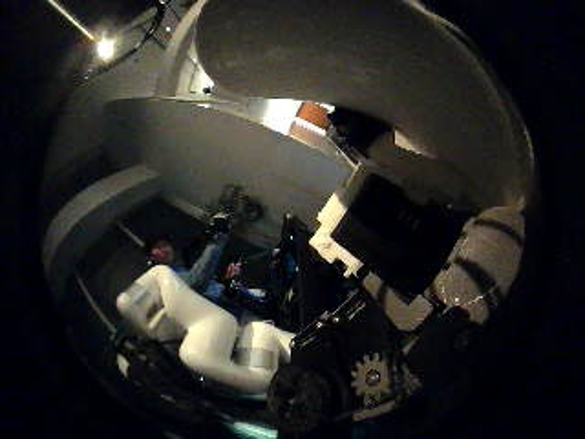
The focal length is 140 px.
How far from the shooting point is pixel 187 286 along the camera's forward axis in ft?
0.808

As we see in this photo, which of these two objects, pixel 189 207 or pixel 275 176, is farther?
pixel 189 207

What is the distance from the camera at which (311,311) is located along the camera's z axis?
17.02 inches

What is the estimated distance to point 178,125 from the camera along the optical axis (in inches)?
59.95

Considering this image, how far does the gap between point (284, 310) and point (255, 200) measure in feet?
5.587

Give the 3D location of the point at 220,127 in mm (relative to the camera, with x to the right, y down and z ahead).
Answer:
(-975, -1222, 1558)

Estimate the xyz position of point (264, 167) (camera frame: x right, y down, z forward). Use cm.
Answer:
(-36.9, -66.0, 179.2)

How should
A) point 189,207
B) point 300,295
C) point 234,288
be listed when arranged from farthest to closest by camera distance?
point 189,207
point 234,288
point 300,295

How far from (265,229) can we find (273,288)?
151.2cm

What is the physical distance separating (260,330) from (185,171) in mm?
2593

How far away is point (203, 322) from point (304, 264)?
1.730ft

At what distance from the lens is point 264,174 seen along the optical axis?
1.844 m

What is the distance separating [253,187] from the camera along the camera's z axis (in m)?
1.948

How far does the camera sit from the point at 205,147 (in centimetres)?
170.3

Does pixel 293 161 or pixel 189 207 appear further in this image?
pixel 189 207

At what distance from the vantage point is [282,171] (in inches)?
70.52

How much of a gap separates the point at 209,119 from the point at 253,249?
220.0cm

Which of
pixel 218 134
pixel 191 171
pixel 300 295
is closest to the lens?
pixel 300 295

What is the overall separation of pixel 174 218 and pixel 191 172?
0.924 meters

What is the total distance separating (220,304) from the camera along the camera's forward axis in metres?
0.692

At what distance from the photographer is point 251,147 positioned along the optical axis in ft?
5.490

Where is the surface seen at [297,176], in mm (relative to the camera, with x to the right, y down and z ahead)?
(73, -532, 1812)

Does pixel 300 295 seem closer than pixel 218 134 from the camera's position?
Yes
